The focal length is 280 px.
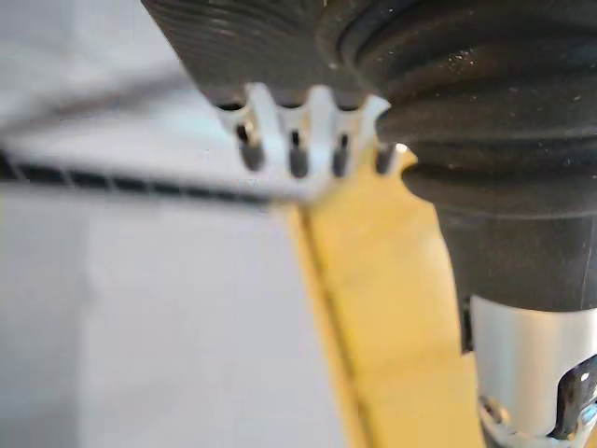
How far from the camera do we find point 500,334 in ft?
0.291

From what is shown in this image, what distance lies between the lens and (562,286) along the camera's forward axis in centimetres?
6.8

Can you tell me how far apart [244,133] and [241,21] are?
0.071m

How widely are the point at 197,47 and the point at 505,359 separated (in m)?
0.133

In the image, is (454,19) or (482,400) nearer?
(454,19)

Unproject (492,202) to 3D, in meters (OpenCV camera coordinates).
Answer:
(0.040, -0.007, 0.062)

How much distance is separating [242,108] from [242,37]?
48mm

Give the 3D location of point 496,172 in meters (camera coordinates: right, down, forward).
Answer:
(0.041, -0.013, 0.061)

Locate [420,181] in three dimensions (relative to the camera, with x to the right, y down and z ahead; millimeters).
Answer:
(29, -14, 74)

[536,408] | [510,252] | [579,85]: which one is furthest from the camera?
[536,408]

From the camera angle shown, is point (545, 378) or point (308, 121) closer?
point (545, 378)

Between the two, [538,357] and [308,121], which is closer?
[538,357]

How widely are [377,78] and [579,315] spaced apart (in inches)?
3.00

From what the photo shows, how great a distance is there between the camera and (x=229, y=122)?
5.08 inches

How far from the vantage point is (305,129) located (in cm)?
13.4

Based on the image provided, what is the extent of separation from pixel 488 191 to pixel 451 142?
1.3 cm

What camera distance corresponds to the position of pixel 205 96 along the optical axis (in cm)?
10.5

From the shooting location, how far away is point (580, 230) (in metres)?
0.062

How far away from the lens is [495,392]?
10.7 cm

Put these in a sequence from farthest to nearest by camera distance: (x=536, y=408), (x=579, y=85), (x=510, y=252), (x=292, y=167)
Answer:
(x=292, y=167) → (x=536, y=408) → (x=510, y=252) → (x=579, y=85)

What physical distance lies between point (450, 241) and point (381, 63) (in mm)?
57

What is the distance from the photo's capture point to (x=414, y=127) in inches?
2.50

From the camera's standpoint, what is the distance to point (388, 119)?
2.80 inches
